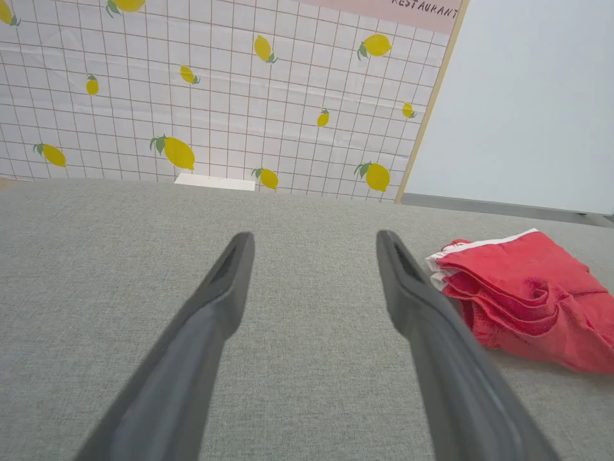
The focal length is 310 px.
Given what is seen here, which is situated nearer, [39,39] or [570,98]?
[39,39]

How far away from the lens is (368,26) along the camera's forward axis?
73.6 centimetres

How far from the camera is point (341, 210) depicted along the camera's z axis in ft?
1.356

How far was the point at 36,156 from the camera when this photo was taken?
827 mm

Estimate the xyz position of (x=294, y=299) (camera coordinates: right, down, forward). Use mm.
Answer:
(-10, 57, 259)

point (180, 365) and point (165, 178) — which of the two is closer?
point (180, 365)

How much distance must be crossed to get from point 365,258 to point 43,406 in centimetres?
26.6

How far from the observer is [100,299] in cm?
23.1

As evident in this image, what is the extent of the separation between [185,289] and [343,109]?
2.383ft

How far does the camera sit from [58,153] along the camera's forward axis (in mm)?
828

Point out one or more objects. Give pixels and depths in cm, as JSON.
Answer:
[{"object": "garment", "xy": [540, 301], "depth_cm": 22.4}]

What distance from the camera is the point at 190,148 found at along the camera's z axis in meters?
0.858

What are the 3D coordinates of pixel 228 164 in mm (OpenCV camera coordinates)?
(-228, -192, 897)

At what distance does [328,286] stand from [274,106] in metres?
0.668

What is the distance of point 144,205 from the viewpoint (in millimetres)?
350

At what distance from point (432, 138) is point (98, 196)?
102.8 cm

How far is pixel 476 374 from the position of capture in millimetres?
63

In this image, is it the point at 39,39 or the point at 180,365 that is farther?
the point at 39,39
